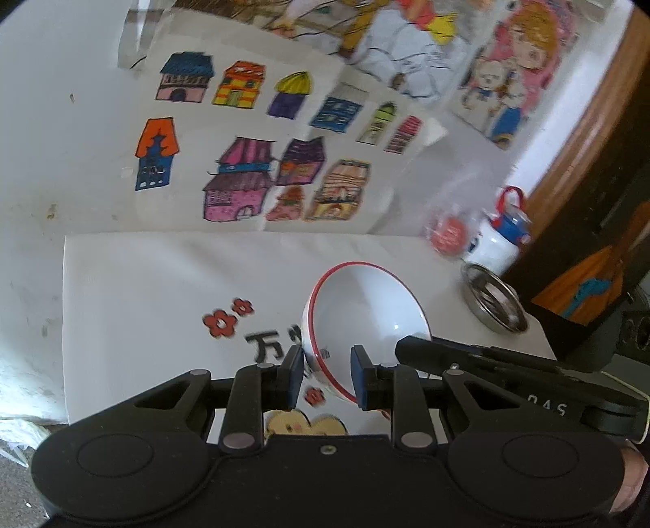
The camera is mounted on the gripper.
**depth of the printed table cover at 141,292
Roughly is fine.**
10 in.

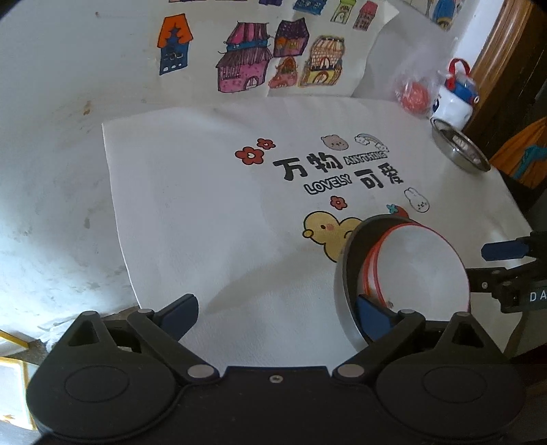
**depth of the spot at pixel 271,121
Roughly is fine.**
13 in.

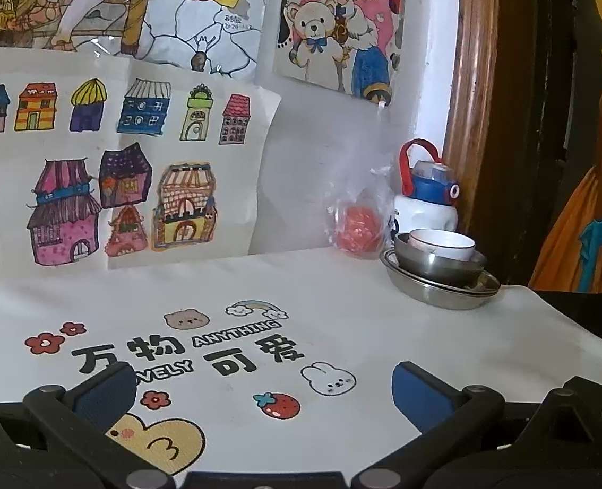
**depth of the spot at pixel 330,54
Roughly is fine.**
21 in.

